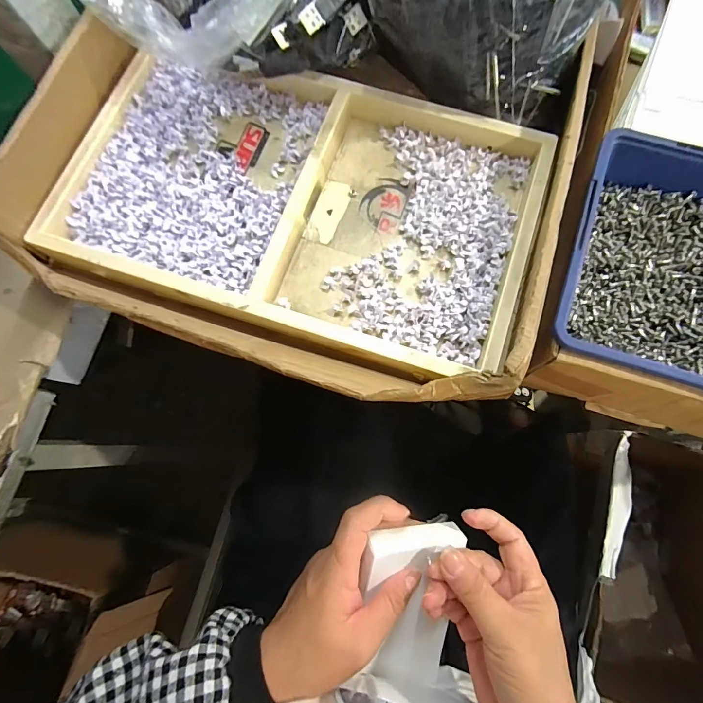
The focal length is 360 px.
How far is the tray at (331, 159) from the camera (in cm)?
26.0
